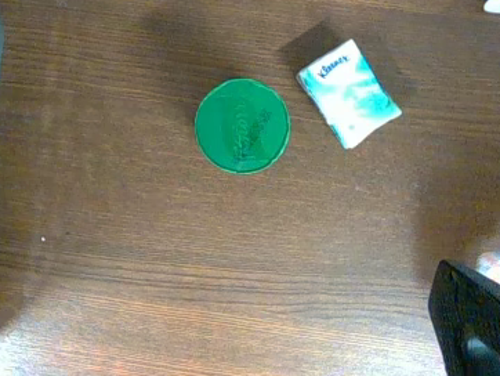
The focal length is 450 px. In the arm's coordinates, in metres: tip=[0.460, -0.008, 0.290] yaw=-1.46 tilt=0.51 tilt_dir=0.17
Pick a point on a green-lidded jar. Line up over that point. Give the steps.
Green-lidded jar: at (243, 120)
Where the gripper would land: (221, 185)
Offset right in the picture ≈ 0.015 m
Offset up in the picture ≈ 0.051 m
Picture right, in the arm's axes = (cos(yaw), sin(yaw)) = (cos(-1.46), sin(-1.46)) = (0.111, -0.994)
Picture up, in the arm's axes = (-sin(yaw), cos(yaw)) = (0.994, 0.111)
Move = offset right × picture right + offset up × picture up = 0.015 × (0.111, -0.994) + 0.051 × (0.994, 0.111) = (0.052, -0.009) m
Target = tip + move = (0.460, -0.008) + (0.052, -0.009) = (0.512, -0.017) m
Length of the move = √(0.052² + (-0.009)²) = 0.053 m
Already lined up (within 0.02 m)? 0.053 ≥ 0.02, so no
